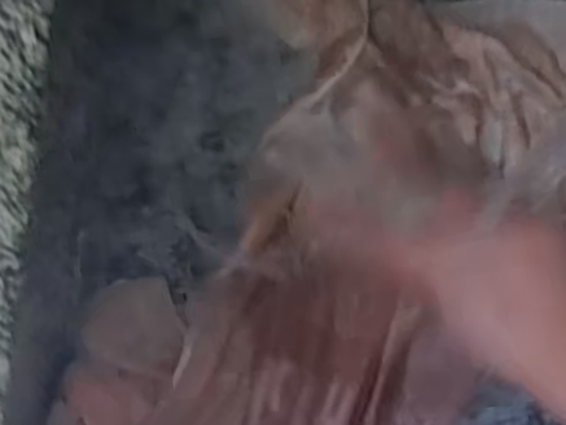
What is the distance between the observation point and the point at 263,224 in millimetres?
493

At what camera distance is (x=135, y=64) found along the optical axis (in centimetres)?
52.4

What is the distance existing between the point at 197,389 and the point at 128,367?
1.84 inches

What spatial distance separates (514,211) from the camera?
1.430 feet

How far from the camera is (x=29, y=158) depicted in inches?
14.56

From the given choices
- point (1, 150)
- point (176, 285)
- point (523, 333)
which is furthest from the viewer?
point (176, 285)

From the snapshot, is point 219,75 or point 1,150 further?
point 219,75

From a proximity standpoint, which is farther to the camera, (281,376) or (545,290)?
(281,376)

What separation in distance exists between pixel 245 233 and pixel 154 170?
0.080 metres

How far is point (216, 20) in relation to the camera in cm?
52.4

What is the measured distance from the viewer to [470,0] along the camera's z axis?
511mm

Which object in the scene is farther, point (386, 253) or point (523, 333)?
point (386, 253)

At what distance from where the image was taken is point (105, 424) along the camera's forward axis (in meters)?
0.494

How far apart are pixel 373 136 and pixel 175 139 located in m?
0.129

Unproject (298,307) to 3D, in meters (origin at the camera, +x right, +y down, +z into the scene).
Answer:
(0.010, 0.060, 0.506)

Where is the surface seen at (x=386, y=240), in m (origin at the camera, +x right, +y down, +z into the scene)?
(0.061, 0.017, 0.479)

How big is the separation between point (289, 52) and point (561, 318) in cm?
23.2

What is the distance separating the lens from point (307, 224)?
48.6 centimetres

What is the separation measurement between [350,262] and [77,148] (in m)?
0.180

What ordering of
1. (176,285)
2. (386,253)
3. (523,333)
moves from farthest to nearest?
(176,285), (386,253), (523,333)

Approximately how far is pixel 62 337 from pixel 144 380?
0.061 meters

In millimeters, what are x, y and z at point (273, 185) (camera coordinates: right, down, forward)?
(-6, -16, 502)

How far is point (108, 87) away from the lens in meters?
0.523
